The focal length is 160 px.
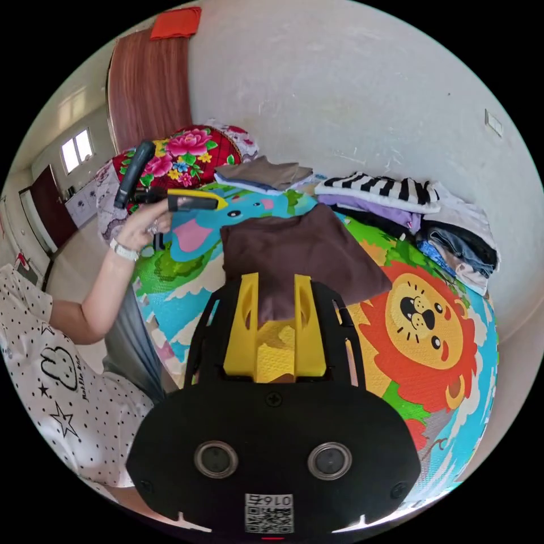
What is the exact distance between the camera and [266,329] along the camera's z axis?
243mm

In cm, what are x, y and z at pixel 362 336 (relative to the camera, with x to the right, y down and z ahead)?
(14.7, 9.9, 22.6)

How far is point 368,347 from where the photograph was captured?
215mm

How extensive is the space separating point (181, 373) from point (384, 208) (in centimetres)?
63.6

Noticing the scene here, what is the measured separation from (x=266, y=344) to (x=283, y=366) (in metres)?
0.041

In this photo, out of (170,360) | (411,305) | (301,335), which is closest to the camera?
(301,335)

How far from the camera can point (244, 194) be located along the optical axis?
586 millimetres

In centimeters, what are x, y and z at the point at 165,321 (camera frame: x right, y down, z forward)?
(-20.5, 8.5, 25.2)

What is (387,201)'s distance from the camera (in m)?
0.385

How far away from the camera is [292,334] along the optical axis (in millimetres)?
238

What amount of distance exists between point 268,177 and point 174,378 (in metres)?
0.693

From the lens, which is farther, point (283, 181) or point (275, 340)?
point (283, 181)

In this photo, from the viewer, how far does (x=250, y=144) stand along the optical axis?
0.750 m

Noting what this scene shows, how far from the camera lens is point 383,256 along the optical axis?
1.161ft

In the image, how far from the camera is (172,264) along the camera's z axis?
341mm

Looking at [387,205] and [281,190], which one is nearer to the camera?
[387,205]

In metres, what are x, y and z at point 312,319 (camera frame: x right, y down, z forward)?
(0.020, 0.023, 0.080)

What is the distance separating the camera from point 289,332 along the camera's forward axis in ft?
0.786

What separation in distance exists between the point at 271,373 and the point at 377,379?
0.162 meters

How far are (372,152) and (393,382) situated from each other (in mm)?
820

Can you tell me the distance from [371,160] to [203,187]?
2.595ft

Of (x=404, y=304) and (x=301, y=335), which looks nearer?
(x=301, y=335)

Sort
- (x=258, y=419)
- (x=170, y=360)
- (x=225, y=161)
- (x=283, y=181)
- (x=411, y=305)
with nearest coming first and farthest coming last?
(x=258, y=419), (x=170, y=360), (x=411, y=305), (x=283, y=181), (x=225, y=161)
